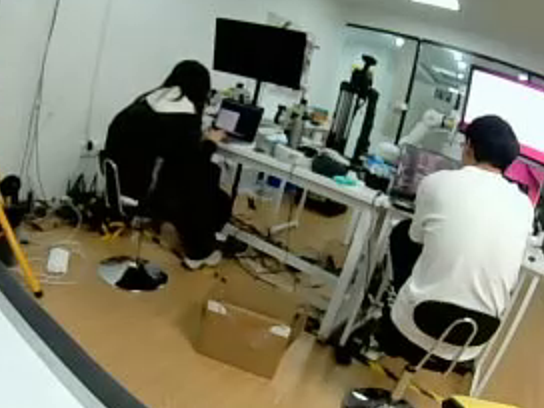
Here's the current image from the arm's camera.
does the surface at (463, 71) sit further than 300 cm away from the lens Yes
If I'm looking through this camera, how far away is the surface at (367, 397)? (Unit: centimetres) Looks like 160.8 cm.
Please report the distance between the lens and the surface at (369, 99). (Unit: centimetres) Depth: 422.2 cm.
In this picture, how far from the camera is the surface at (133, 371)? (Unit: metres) Close to 1.439 m.
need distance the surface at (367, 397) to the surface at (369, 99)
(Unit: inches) That's roughly 128.9 in.
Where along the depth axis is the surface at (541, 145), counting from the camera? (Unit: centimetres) Its depth is about 168.9 cm.
